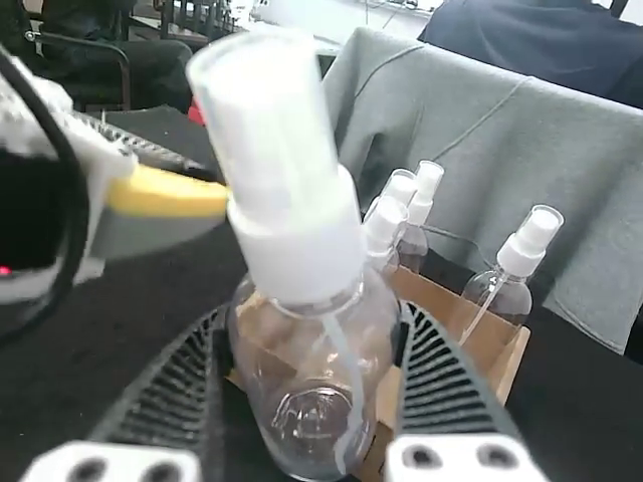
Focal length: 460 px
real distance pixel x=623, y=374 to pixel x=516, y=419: 0.135 meters
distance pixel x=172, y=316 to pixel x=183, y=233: 0.190 meters
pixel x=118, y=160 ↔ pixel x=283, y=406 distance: 0.079 meters
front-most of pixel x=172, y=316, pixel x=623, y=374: pixel x=172, y=316
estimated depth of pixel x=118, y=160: 0.124 meters
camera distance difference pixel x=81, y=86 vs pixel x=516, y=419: 1.105 meters
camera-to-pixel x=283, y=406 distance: 0.117 meters
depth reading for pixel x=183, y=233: 0.150 meters
